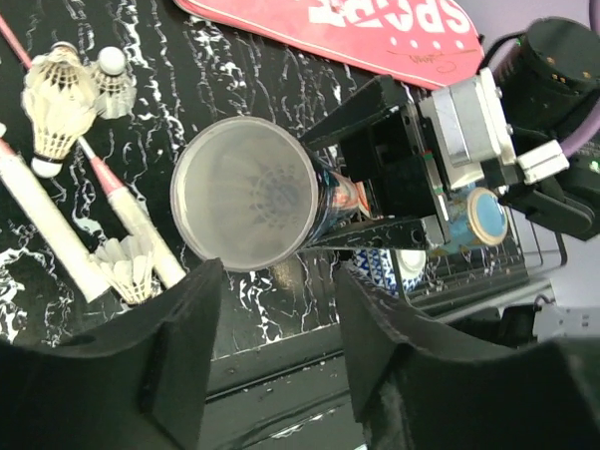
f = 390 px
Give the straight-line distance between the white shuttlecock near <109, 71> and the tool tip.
35.3 cm.
